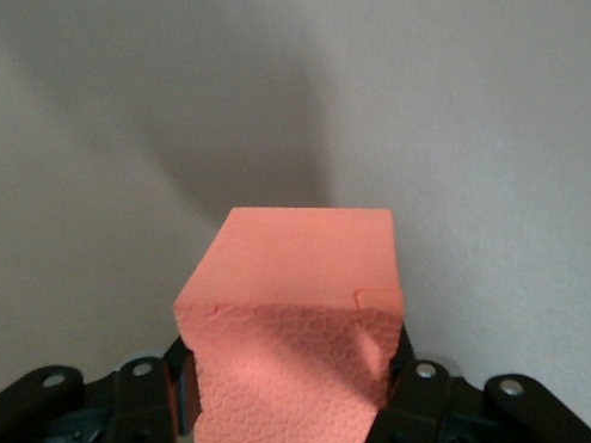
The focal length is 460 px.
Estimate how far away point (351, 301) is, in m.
0.121
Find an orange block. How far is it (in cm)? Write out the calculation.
Location: (290, 306)
Endpoints: (178, 328), (400, 328)
Span in pixels = 400 - 178 = 222 px
Physical span ≈ 5.8 cm
Distance = focal length · physical span / span in pixels = 460 · 5.8 / 222 = 12.0 cm
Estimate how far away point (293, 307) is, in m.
0.119
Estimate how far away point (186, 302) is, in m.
0.120
